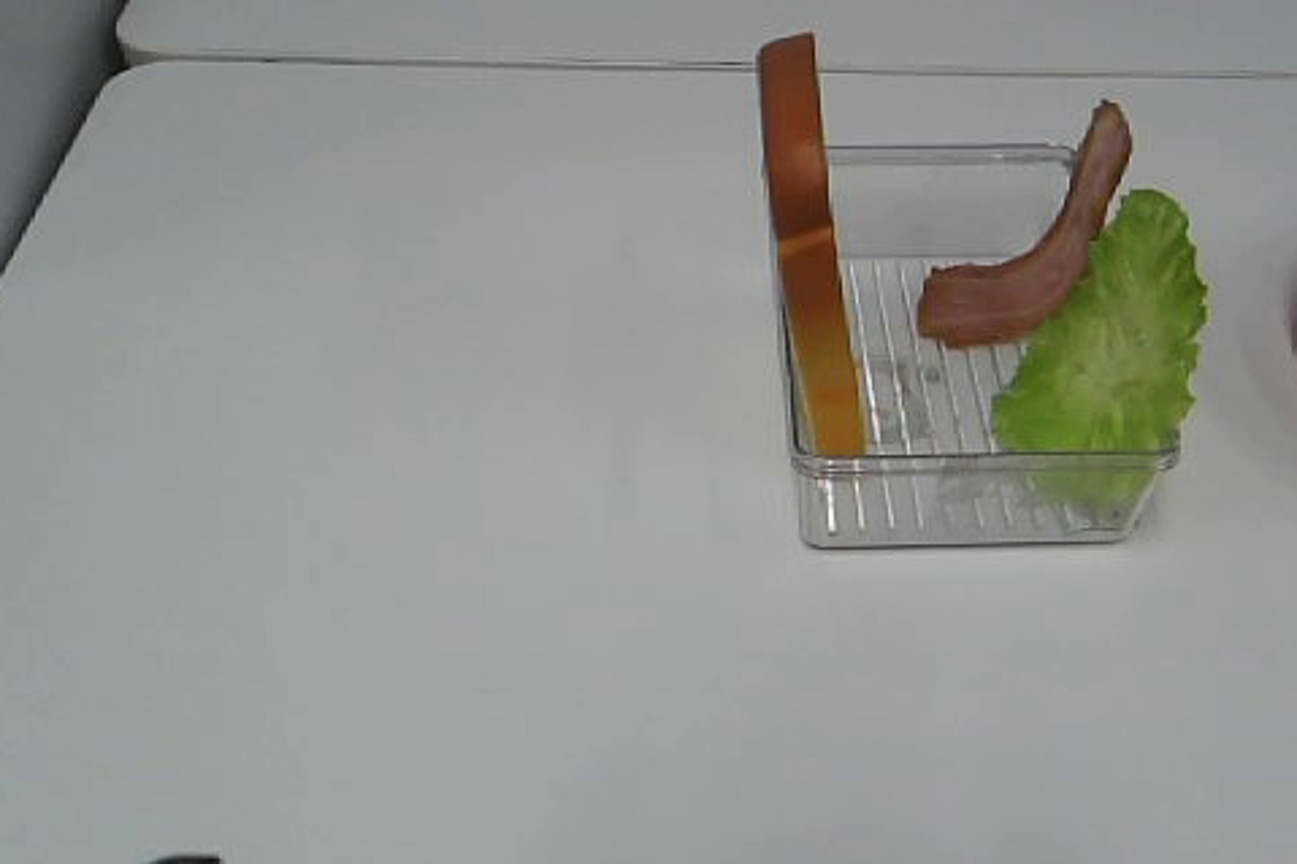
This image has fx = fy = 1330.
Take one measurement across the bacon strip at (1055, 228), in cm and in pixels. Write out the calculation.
Actual span ≈ 10.1 cm
Edge pixels: (943, 341), (1131, 153)
Span in pixels = √((1131 - 943)² + (341 - 153)²) = 266 px
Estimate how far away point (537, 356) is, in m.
0.543
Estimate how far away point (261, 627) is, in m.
0.447
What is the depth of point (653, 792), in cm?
41.1
